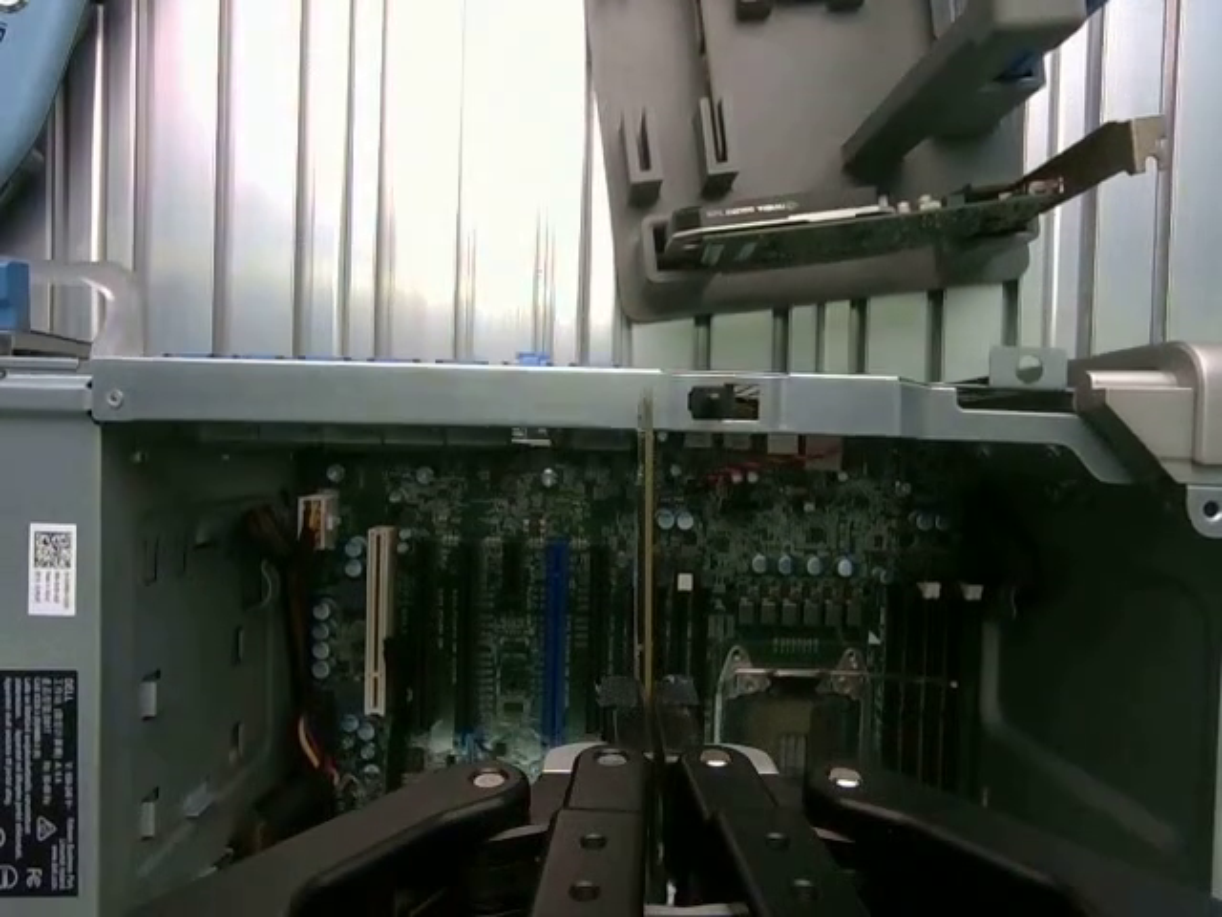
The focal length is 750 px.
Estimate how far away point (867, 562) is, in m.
0.364
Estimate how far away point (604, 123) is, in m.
0.362
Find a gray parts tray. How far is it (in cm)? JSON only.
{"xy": [732, 100], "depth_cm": 36.6}
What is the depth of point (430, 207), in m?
0.369
